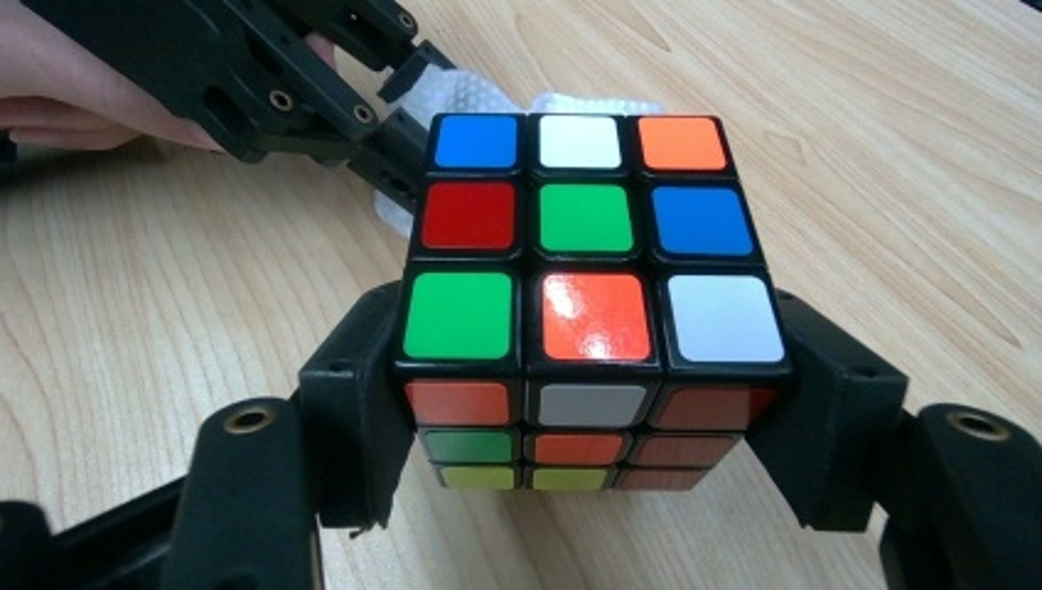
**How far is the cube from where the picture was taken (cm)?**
about 7.0 cm

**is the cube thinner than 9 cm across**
yes

